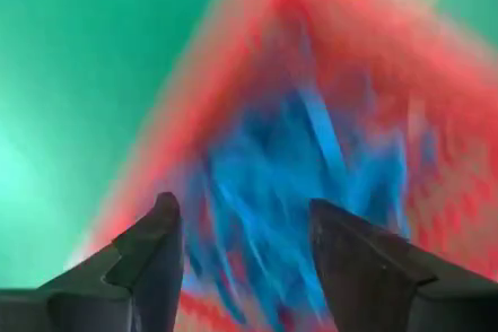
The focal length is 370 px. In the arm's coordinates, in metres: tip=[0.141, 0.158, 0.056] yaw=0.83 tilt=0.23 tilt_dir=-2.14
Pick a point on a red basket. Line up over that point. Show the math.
Red basket: at (479, 189)
Where the gripper would land: (266, 144)
Offset right in the picture ≈ 0.089 m
Offset up in the picture ≈ -0.014 m
Picture right, in the arm's axes = (cos(yaw), sin(yaw)) = (cos(0.83), sin(0.83)) = (0.675, 0.738)
Picture up, in the arm's axes = (-sin(yaw), cos(yaw)) = (-0.738, 0.675)
Move = offset right * picture right + offset up * picture up = 0.089 * (0.675, 0.738) + (-0.014) * (-0.738, 0.675) = (0.070, 0.056) m
Goal = tip + move = (0.141, 0.158) + (0.070, 0.056) = (0.211, 0.214) m
Distance to move = sqrt(0.070^2 + 0.056^2) = 0.090 m
Already lined up (within 0.02 m)? 0.090 >= 0.02, so no
